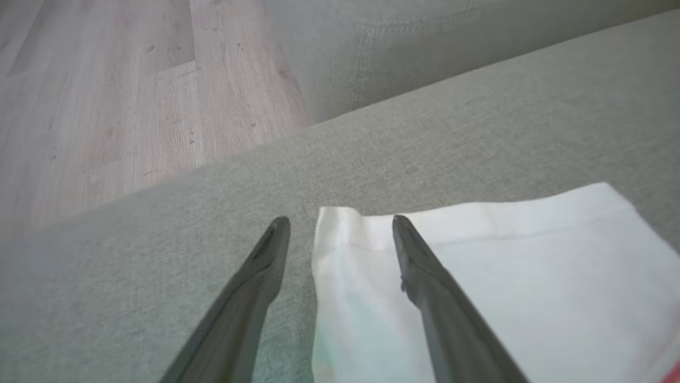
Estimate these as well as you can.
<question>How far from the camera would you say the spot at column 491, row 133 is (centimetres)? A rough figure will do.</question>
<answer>14 centimetres</answer>
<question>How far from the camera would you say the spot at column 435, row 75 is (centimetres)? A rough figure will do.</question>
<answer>28 centimetres</answer>
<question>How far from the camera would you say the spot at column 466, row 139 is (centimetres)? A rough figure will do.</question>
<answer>14 centimetres</answer>
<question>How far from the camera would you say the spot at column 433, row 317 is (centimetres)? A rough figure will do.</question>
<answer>7 centimetres</answer>
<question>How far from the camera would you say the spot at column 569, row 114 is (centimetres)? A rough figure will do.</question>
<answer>14 centimetres</answer>
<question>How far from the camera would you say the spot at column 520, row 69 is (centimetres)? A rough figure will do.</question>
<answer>17 centimetres</answer>
